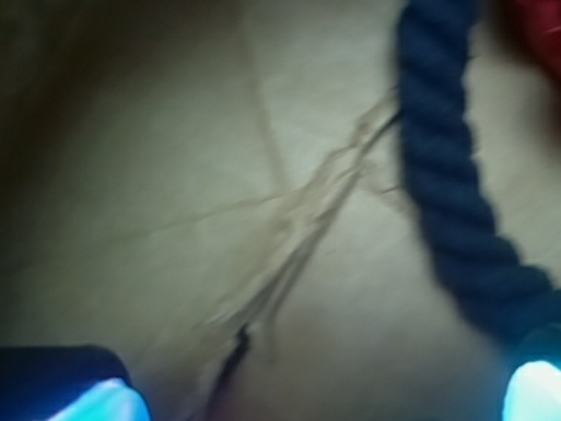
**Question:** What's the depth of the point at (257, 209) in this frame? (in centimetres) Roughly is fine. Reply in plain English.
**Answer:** In camera coordinates, the point at (257, 209) has a depth of 12 cm.

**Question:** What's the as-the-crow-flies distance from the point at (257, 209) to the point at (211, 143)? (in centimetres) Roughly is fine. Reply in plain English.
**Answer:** The point at (257, 209) and the point at (211, 143) are 2 cm apart.

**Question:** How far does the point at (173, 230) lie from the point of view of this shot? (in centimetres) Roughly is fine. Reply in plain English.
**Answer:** The estimated depth of the point at (173, 230) from the camera is 12 cm.

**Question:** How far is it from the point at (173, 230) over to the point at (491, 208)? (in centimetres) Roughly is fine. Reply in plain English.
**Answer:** The straight-line distance between the point at (173, 230) and the point at (491, 208) is 8 cm.

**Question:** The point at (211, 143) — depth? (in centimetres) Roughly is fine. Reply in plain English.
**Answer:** Seen from the camera, the point at (211, 143) lies at a depth of 12 cm.

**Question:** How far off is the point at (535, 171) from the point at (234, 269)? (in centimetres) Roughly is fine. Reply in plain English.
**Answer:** Straight-line distance, the point at (234, 269) to the point at (535, 171): 8 cm.

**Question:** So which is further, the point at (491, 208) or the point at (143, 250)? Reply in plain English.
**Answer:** Seen from the camera, of the point at (491, 208) and the point at (143, 250) the further one is the point at (143, 250).

